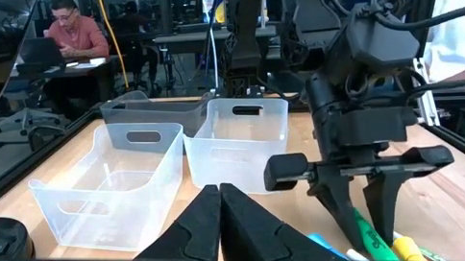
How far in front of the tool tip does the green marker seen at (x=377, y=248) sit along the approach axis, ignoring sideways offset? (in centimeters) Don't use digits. fifteen centimetres
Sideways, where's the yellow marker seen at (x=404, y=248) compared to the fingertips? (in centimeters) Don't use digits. nineteen centimetres to the right
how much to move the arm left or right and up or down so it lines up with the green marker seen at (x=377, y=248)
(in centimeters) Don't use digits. seventeen centimetres to the right, fourteen centimetres down
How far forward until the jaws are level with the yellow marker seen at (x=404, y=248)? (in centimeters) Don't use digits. fourteen centimetres
